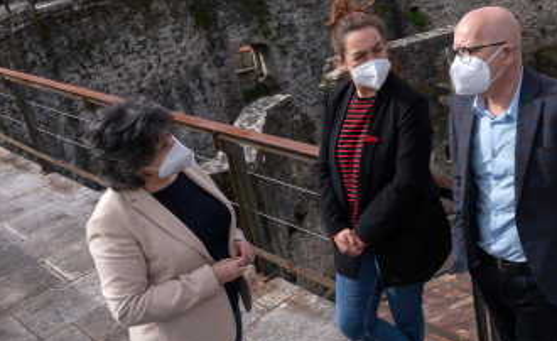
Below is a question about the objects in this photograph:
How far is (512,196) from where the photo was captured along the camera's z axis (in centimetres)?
203

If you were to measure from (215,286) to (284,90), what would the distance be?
45.9 feet

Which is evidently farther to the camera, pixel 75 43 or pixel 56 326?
pixel 75 43

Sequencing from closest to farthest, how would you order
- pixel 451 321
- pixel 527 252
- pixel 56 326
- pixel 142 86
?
1. pixel 527 252
2. pixel 56 326
3. pixel 451 321
4. pixel 142 86

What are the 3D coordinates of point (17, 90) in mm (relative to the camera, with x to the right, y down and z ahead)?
(-2080, -650, 5981)

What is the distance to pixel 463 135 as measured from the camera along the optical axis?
2160 millimetres

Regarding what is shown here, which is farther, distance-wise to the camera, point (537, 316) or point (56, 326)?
point (56, 326)

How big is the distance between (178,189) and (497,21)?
113 centimetres

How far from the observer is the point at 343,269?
8.40ft

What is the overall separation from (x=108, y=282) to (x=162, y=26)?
1283cm

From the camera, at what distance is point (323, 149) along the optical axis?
2.61 meters

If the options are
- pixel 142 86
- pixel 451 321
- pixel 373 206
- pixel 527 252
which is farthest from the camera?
pixel 142 86

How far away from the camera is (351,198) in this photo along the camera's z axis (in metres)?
2.55

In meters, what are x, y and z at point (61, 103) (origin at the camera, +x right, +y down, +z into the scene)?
(-3.47, -1.08, 11.88)

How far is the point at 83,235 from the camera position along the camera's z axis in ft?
16.7

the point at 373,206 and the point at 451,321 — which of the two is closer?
the point at 373,206

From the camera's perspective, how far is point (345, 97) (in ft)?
8.34

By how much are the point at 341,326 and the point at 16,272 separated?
9.52ft

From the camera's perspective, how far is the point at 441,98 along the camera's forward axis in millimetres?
10872

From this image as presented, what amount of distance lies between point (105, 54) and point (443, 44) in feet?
21.9

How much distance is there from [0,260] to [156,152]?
11.0 feet

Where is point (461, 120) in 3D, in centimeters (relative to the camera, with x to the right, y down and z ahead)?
(61, -17, 218)

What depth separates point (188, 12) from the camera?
14589mm
